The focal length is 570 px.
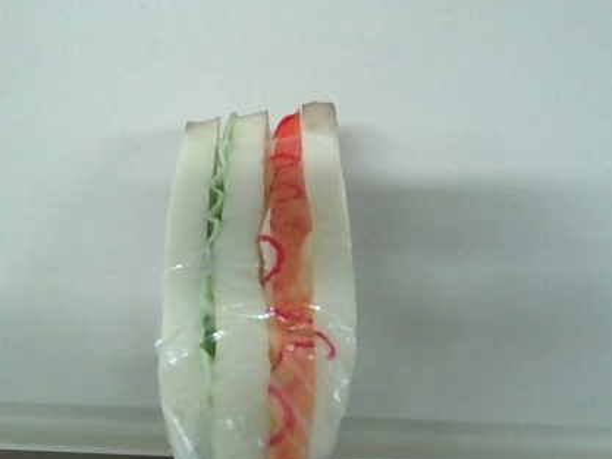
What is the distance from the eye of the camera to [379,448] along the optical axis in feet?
0.876

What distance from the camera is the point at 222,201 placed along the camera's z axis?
0.504 feet

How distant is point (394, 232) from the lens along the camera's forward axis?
0.241 m

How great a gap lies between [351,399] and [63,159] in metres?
0.163

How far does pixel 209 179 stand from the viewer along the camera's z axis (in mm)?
160

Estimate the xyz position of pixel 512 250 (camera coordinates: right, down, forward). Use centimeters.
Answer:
(8.8, 0.9, 24.4)

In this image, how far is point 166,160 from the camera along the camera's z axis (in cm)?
23.1

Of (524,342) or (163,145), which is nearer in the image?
(163,145)

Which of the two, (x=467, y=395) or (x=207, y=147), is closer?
(x=207, y=147)

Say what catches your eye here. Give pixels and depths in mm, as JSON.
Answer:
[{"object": "sandwich", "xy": [257, 342], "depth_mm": 129}, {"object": "tray", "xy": [527, 94], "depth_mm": 228}]

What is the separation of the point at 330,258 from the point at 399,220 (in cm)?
10.7

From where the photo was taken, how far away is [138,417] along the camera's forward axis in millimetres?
261

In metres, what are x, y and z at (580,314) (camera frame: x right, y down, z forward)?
(0.122, 0.038, 0.252)

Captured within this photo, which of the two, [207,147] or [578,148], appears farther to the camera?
[578,148]

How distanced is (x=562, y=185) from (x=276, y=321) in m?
0.160

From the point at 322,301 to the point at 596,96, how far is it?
162 mm

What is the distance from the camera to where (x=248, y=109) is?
0.227m

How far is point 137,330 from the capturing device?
250 millimetres
